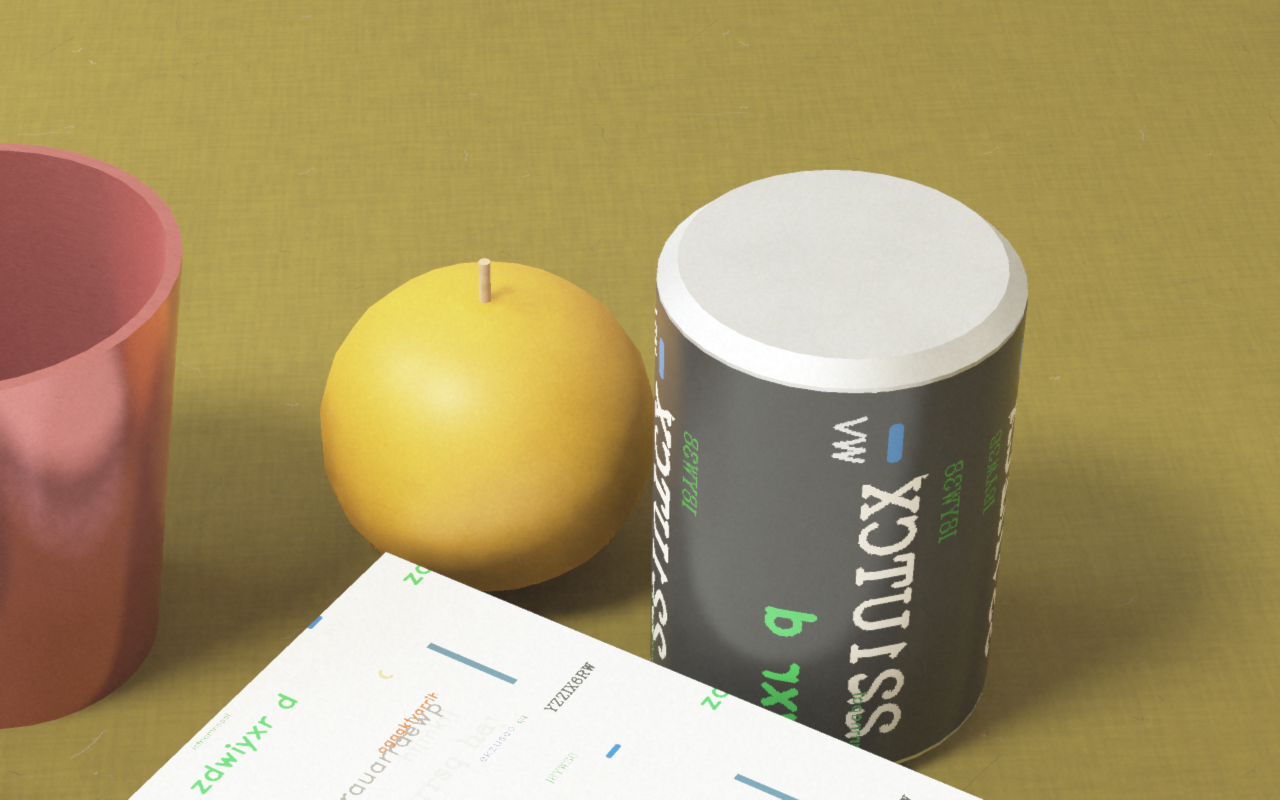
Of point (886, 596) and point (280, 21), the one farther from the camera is point (280, 21).
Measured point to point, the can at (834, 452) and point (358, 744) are 114 mm apart.
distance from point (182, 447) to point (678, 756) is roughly 180 mm
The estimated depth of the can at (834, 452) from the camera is 570 mm.
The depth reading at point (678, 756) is 593 mm.
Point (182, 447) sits 715 mm from the camera.
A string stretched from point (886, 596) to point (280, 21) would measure 357 mm.
